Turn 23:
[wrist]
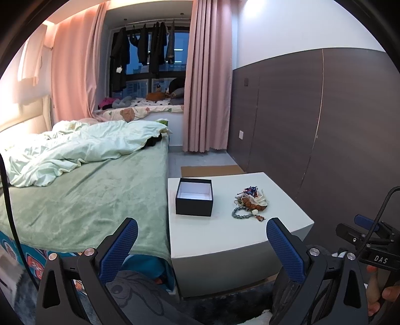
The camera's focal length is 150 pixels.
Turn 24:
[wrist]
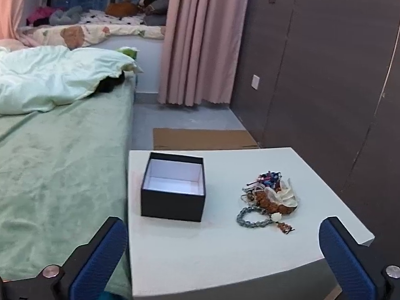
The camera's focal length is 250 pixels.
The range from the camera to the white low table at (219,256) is 14 inches.
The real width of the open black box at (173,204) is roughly 4 inches.
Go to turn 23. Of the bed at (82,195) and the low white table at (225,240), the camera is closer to the low white table.
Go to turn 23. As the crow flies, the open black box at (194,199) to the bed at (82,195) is 17 inches.
